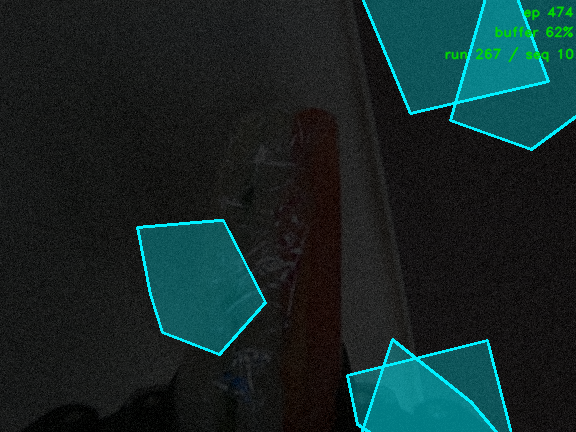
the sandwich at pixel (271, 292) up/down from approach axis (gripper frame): up 1.5 inches
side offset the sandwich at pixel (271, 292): right 0.1 inches
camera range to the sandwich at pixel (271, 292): 4.6 inches
